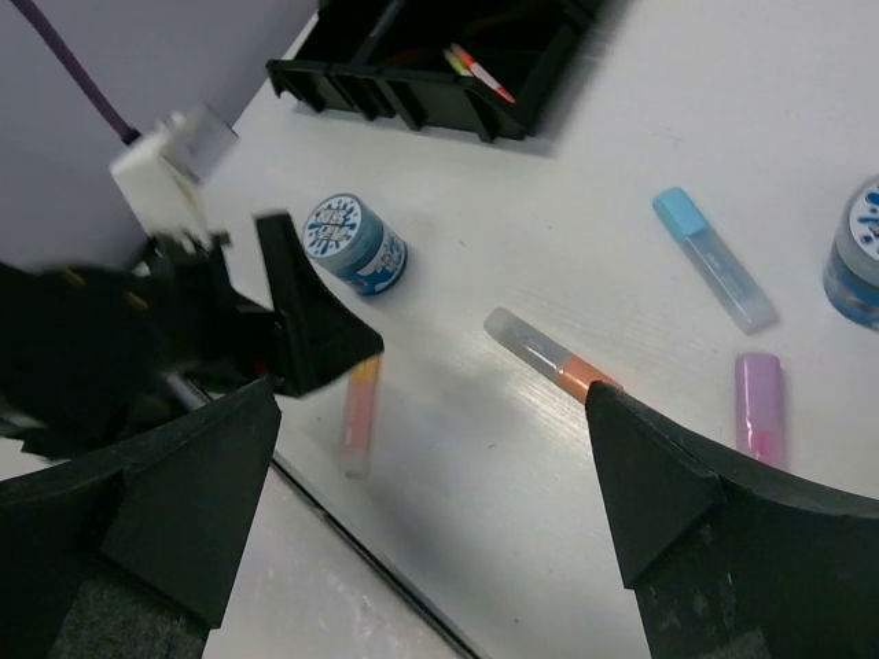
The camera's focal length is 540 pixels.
The sideways correction needed to align the end effector with the purple marker at 758,370 is 0.18 m to the right.
The blue marker at 736,291 is positioned to the gripper's right.
The TCP must translate sideways to align with the orange marker at 529,343, by 0.06 m to the right.
In the gripper's forward direction, the gap from the tips to the blue marker at 736,291 measures 0.16 m.
